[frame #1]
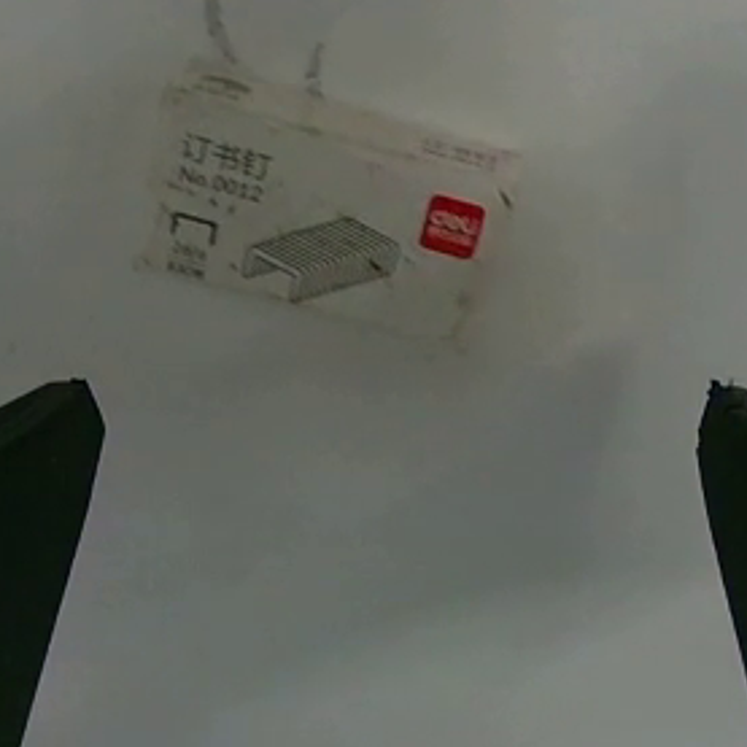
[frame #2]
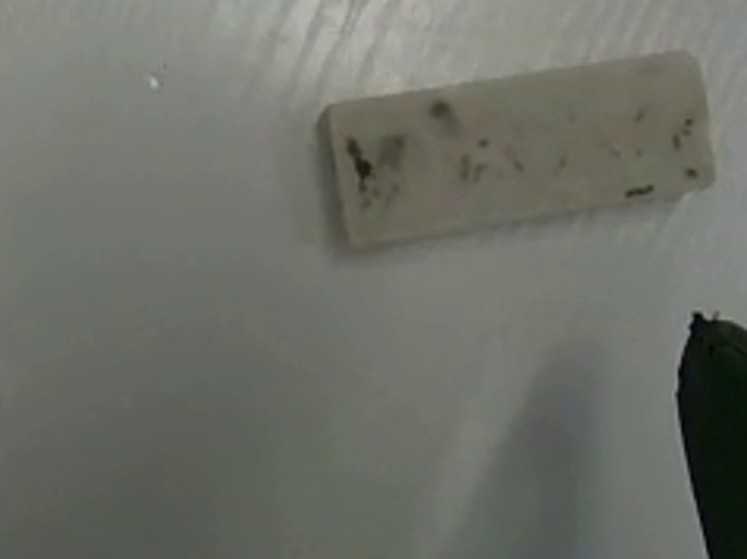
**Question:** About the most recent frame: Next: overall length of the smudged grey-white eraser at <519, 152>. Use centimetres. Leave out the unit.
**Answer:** 5.5

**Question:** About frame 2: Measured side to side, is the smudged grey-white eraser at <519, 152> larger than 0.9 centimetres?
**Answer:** yep

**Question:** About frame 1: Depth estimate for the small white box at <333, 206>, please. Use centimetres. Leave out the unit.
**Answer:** 15.7

